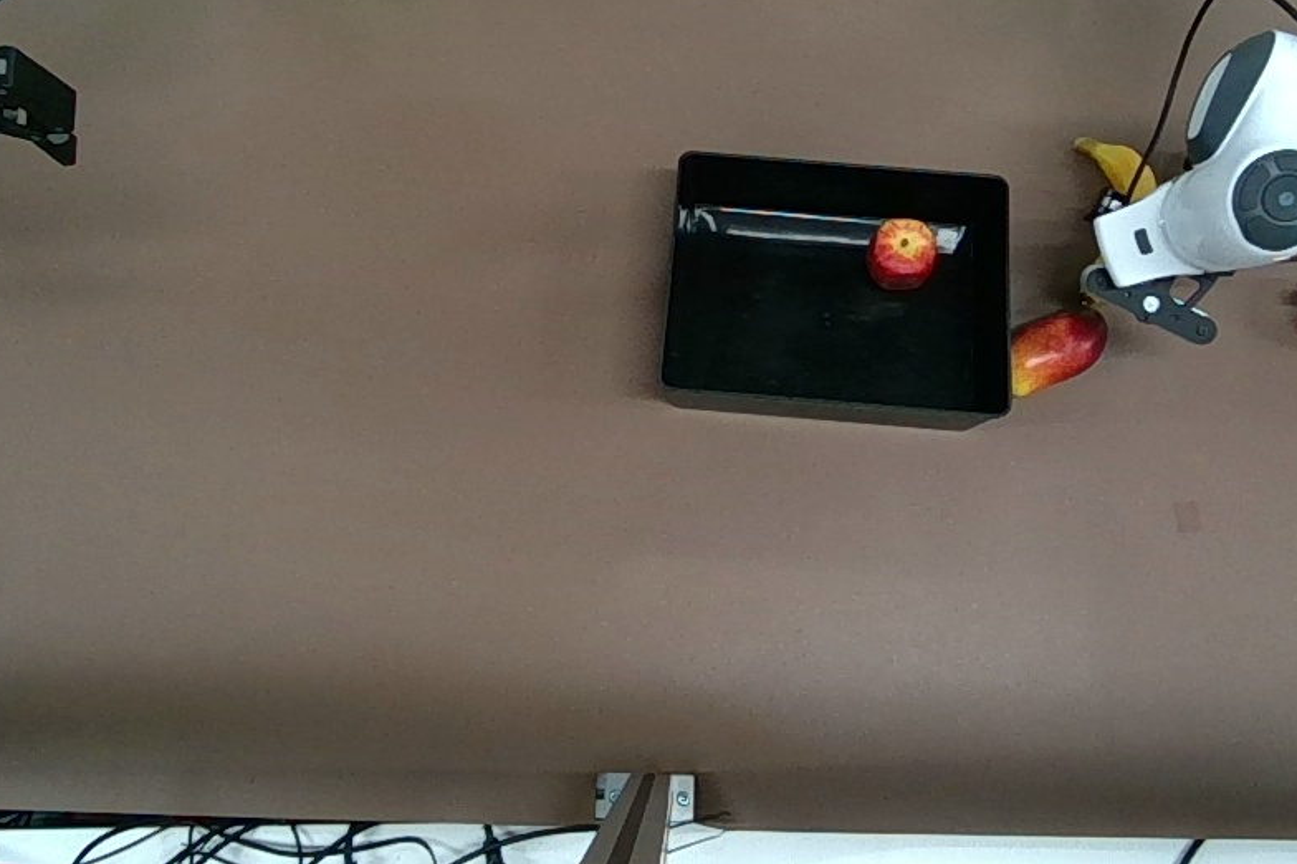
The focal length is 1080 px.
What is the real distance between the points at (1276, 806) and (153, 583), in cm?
104.9
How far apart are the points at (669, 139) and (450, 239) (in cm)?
25.9
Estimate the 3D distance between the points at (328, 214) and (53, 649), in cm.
48.9
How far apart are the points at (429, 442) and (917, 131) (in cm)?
61.6
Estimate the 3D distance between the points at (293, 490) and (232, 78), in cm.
47.3
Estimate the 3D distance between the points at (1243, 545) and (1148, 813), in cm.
26.6
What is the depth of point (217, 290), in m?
1.12
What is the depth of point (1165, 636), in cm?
101.0
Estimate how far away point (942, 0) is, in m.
1.23
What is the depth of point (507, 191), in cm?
115.7
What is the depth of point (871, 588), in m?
1.03
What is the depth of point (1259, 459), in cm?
106.2
